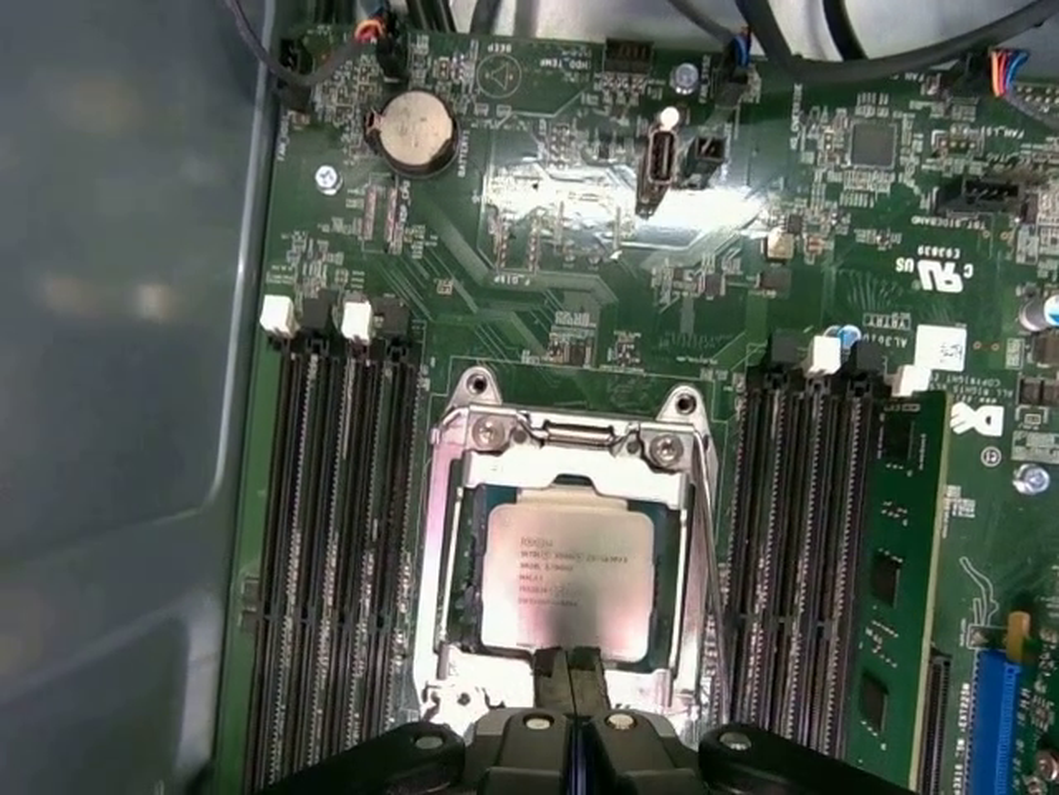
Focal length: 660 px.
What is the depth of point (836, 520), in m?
0.172
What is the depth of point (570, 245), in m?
0.179
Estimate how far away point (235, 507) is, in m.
0.180
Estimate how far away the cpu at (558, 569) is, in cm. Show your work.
Real span ≈ 4.5 cm
Edges: (483, 562), (654, 579)
Span in the image = √((654 - 483)² + (579 - 562)²) = 172 px
Distance = focal length · real span / span in the image = 660 · 4.5 / 172 = 17.3 cm
